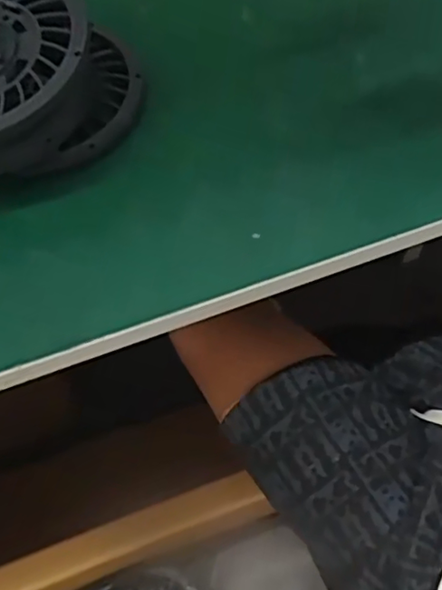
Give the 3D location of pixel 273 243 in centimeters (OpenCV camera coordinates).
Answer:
(3.4, -3.3, 37.6)

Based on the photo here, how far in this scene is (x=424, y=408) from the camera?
48.1 centimetres

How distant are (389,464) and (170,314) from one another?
0.662 ft

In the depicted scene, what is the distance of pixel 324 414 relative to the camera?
0.456 m

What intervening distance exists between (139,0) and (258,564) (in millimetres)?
600

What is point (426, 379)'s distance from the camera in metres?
0.489

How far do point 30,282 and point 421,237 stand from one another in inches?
9.70

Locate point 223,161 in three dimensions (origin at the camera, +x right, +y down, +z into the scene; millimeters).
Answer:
(3, -91, 411)

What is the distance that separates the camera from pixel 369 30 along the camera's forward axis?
0.446 metres

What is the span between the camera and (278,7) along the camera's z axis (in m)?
0.471

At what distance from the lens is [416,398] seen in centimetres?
48.2

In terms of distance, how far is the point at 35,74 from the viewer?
0.369 m

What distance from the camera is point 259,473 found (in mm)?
481

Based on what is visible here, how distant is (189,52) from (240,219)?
144mm

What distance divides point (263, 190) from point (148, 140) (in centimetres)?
8.8

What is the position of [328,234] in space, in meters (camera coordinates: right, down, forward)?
(0.069, -0.039, 0.373)

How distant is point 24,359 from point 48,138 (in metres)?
0.140

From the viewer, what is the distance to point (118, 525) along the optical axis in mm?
621
